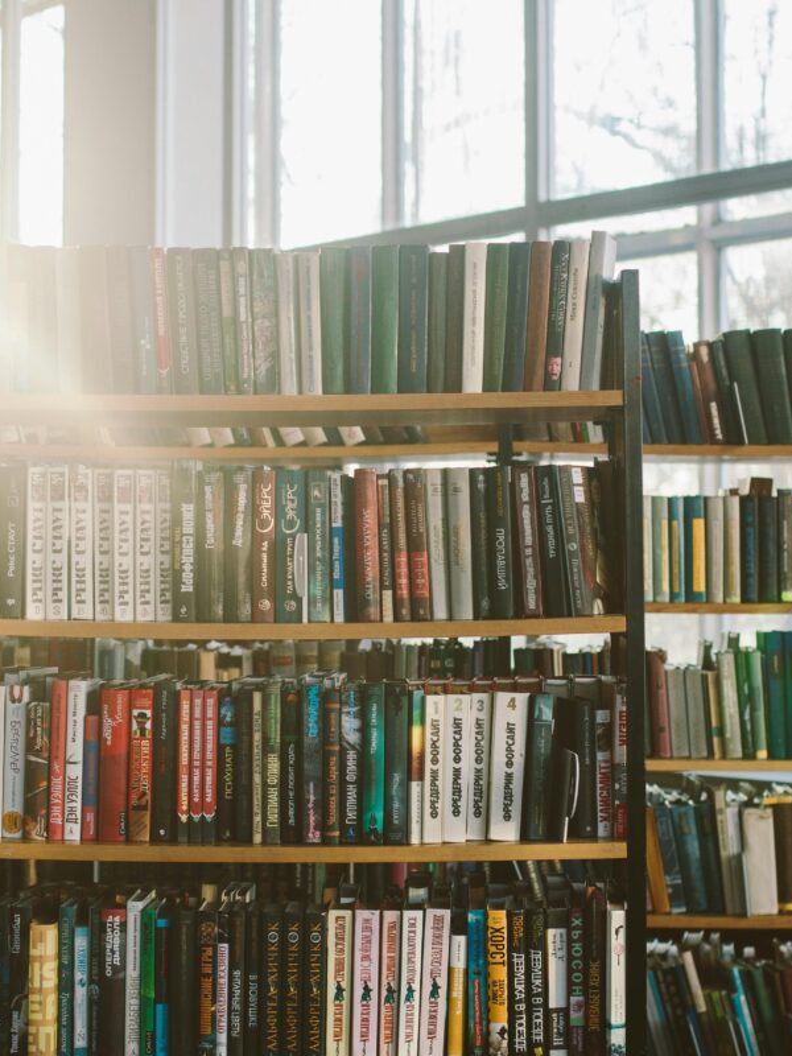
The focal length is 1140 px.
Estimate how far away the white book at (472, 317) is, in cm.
201.8
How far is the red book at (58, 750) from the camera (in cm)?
202.9
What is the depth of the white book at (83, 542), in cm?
203.1
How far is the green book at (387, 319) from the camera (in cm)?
201.8
